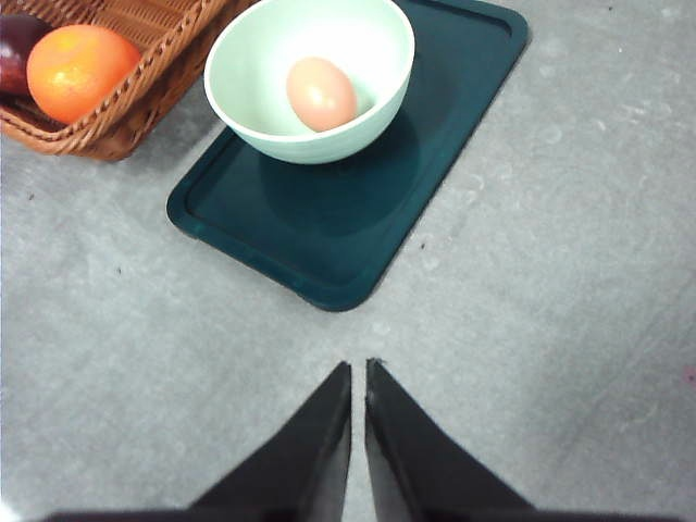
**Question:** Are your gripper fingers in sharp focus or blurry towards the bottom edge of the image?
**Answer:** Blurry

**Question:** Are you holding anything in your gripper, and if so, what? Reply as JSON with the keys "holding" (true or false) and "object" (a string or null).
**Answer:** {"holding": false, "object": null}

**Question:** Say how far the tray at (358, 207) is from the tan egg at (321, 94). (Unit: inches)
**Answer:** The tray at (358, 207) and the tan egg at (321, 94) sit about 3.0 inches from each other.

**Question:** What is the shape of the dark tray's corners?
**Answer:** Rounded

